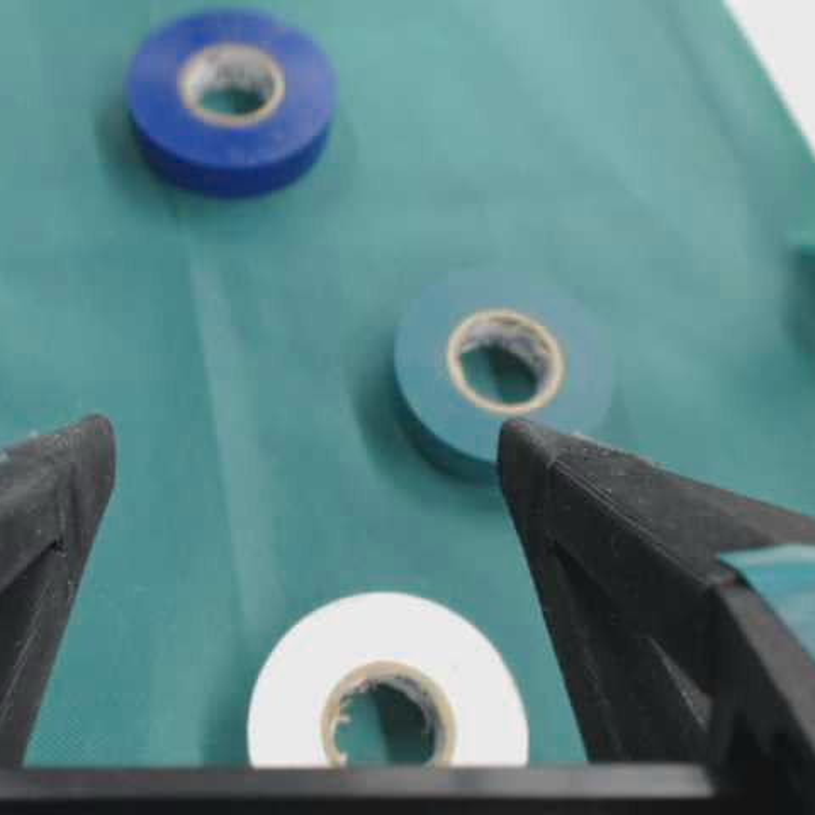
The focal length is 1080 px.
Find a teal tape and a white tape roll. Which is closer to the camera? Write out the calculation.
Teal tape: at (513, 313), depth ≈ 35.5 cm
White tape roll: at (401, 640), depth ≈ 30.4 cm
Depths: 30.4 < 35.5
Closer: white tape roll
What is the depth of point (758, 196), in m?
0.406
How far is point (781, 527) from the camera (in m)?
0.110
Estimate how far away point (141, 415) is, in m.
0.351
